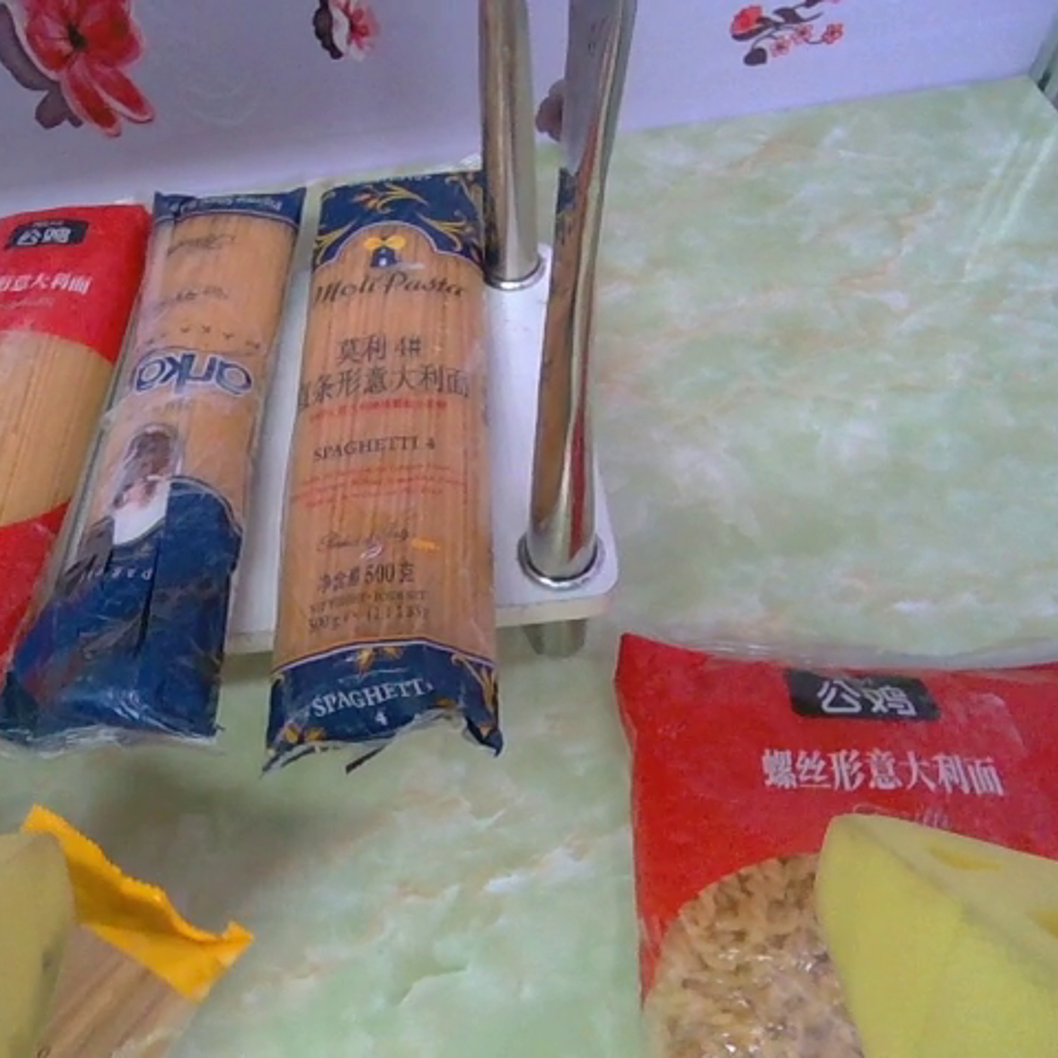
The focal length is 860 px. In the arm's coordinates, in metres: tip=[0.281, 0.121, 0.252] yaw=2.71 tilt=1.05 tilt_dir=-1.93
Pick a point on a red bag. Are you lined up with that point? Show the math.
Red bag: at (862, 772)
Spot straight below the gripper: (540, 1040)
Error right in the image ≈ 0.116 m
Error up in the image ≈ 0.071 m
Image right, in the arm's axes = (cos(yaw), sin(yaw)) = (cos(2.71), sin(2.71)) = (-0.908, 0.418)
Image up, in the arm's axes = (-sin(yaw), cos(yaw)) = (-0.418, -0.908)
Move = error right × image right + error up × image up = 0.116 × (-0.908, 0.418) + 0.071 × (-0.418, -0.908) = (-0.135, -0.016) m
Goal = tip + move = (0.281, 0.121) + (-0.135, -0.016) = (0.146, 0.105) m
Distance to move = √((-0.135)² + (-0.016)²) = 0.136 m
Lined up (within 0.02 m)? 0.136 ≥ 0.02, so no
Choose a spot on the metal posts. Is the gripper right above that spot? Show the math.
Metal posts: at (571, 375)
Spot straight below the gripper: (540, 1040)
Error right in the image ≈ 0.028 m
Error up in the image ≈ 0.135 m
Image right, in the arm's axes = (cos(yaw), sin(yaw)) = (cos(2.71), sin(2.71)) = (-0.908, 0.418)
Image up, in the arm's axes = (-sin(yaw), cos(yaw)) = (-0.418, -0.908)
Move = error right × image right + error up × image up = 0.028 × (-0.908, 0.418) + 0.135 × (-0.418, -0.908) = (-0.082, -0.111) m
Goal = tip + move = (0.281, 0.121) + (-0.082, -0.111) = (0.199, 0.010) m
Distance to move = √((-0.082)² + (-0.111)²) = 0.138 m
Lined up (within 0.02 m)? 0.138 ≥ 0.02, so no
